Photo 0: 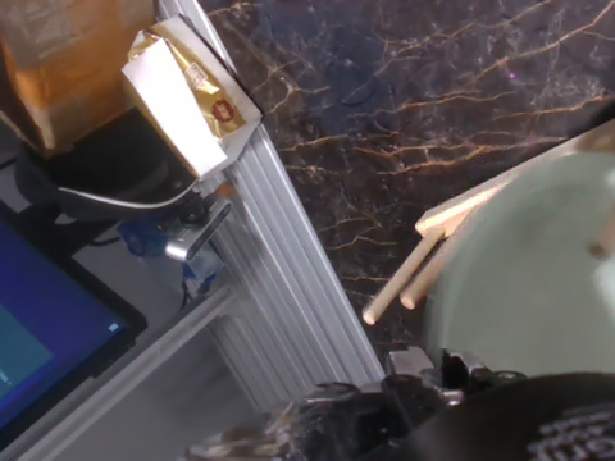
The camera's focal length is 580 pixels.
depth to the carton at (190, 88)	20.0 inches
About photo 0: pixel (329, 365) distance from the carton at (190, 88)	16.1 inches
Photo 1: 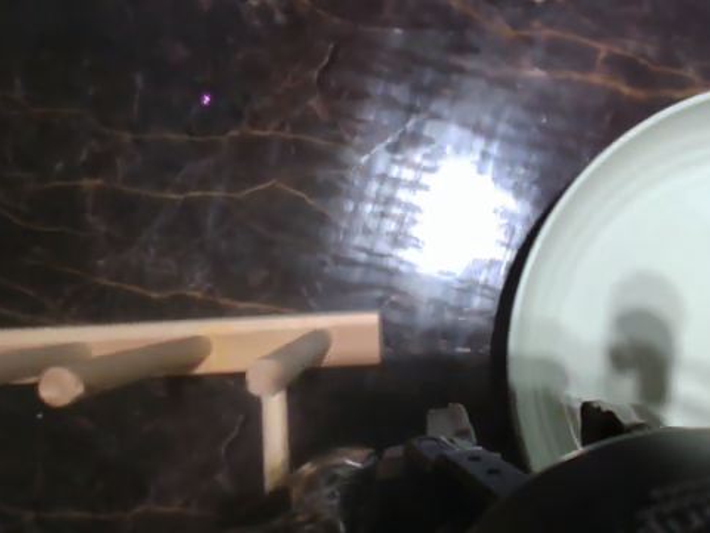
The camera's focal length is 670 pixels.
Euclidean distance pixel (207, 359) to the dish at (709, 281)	7.4 inches
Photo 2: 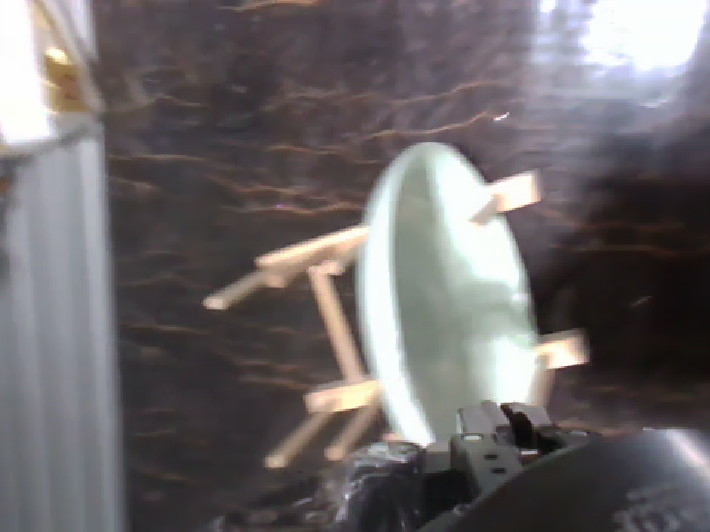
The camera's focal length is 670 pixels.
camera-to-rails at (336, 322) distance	20.7 inches
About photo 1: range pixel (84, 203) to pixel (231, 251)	2.3 inches
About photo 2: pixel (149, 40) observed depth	20.6 inches
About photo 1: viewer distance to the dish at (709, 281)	9.7 inches
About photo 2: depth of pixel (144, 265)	22.9 inches
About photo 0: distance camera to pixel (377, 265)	21.8 inches
